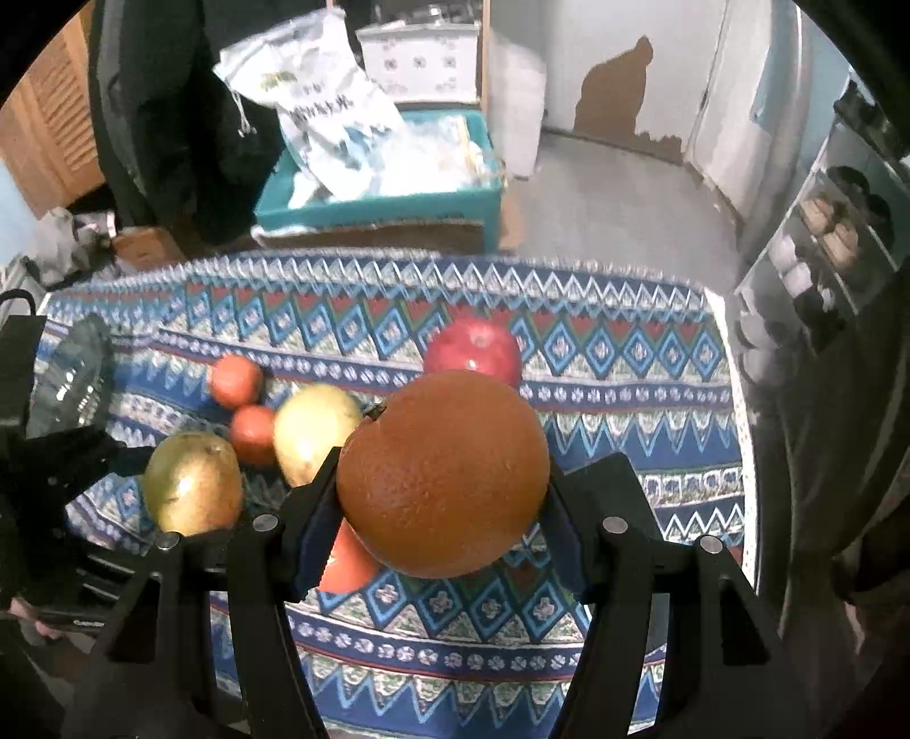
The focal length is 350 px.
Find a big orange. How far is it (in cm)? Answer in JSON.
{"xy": [441, 483], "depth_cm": 7.4}
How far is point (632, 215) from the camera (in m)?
0.945
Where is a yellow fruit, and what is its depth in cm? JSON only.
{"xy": [317, 419], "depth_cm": 21.3}
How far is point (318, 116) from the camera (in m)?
0.394
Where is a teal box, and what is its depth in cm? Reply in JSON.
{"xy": [475, 203], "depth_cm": 42.8}
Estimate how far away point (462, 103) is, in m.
0.532
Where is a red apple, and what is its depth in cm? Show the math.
Pixel: (478, 345)
Opposite edges: (430, 341), (520, 356)
Size in pixels = sqrt((520 - 430)**2 + (356 - 341)**2) = 91 px
Actual size ~ 6.2 cm
Distance = focal length * actual size / size in pixels = 350 * 6.2 / 91 = 23.8 cm
